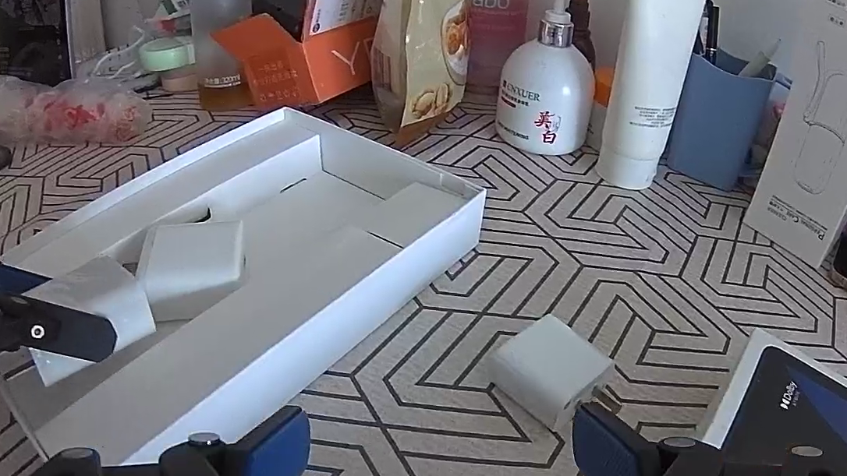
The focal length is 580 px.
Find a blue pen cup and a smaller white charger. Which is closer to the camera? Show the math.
Blue pen cup: at (719, 107), depth ≈ 39.5 cm
Smaller white charger: at (546, 368), depth ≈ 24.6 cm
Compare the depths: 24.6 < 39.5
Answer: smaller white charger
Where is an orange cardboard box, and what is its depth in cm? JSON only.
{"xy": [285, 72], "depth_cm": 43.6}
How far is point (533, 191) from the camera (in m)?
0.404
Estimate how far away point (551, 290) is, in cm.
32.4
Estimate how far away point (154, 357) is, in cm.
22.4
